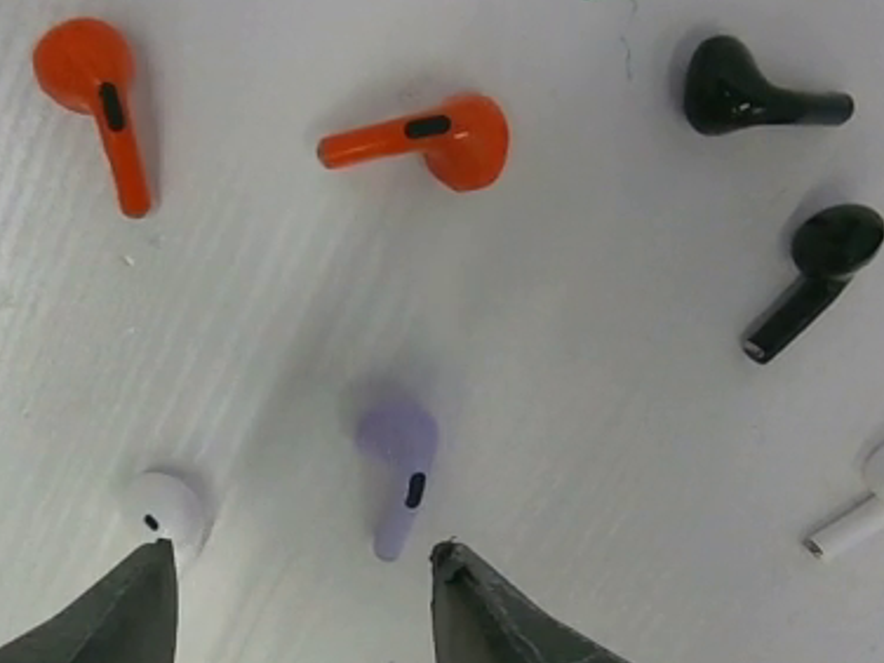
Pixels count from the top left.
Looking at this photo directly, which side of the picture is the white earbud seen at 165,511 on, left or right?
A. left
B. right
A.
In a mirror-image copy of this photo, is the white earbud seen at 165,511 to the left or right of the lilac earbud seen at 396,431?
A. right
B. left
A.
